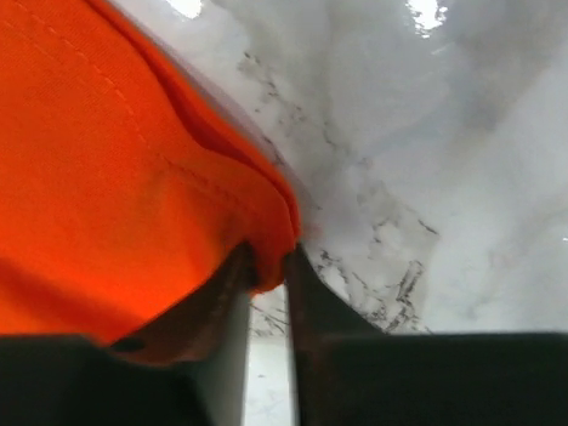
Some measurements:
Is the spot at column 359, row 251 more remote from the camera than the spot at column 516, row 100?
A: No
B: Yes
B
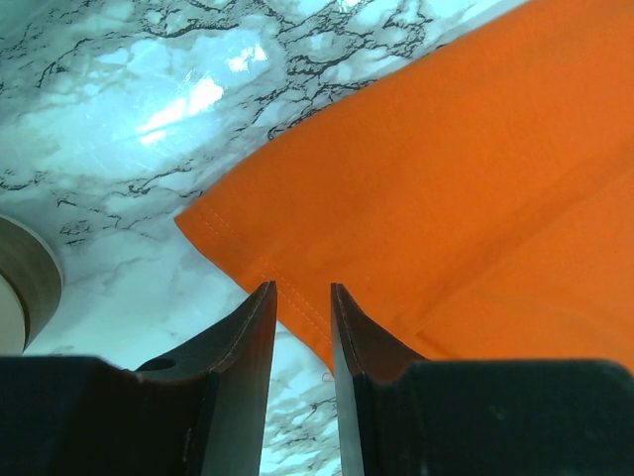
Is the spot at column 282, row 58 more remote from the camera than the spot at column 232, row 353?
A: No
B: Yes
B
